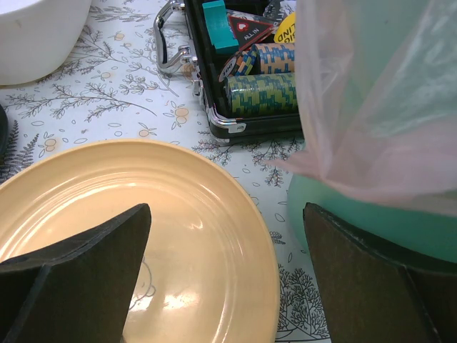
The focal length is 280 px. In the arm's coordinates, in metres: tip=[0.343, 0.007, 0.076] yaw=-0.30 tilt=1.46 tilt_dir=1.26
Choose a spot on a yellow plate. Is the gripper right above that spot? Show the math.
Yellow plate: at (207, 287)
Going straight down, the gripper lands at: (219, 246)
Offset right in the picture ≈ -0.007 m
Offset up in the picture ≈ -0.027 m
Picture right, in the arm's axes = (cos(yaw), sin(yaw)) = (cos(-0.30), sin(-0.30)) = (0.955, -0.296)
Picture up, in the arm's axes = (-sin(yaw), cos(yaw)) = (0.296, 0.955)
Move = offset right × picture right + offset up × picture up = -0.007 × (0.955, -0.296) + (-0.027) × (0.296, 0.955) = (-0.015, -0.024) m
Target = tip + move = (0.343, 0.007) + (-0.015, -0.024) = (0.328, -0.017) m
Length of the move = √((-0.015)² + (-0.024)²) = 0.028 m
Lined up (within 0.02 m)? 0.028 ≥ 0.02, so no
